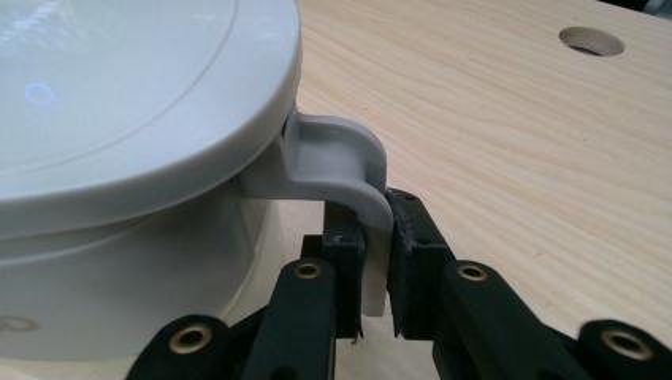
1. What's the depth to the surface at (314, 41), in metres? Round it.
0.29 m
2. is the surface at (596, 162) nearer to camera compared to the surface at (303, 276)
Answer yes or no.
no
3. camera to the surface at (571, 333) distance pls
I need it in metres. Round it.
0.14 m
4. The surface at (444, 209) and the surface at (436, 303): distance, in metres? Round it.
0.11 m
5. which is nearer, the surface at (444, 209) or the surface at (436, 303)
the surface at (436, 303)
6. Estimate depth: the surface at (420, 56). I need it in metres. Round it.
0.28 m
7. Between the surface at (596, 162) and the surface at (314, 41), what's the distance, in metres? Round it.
0.22 m
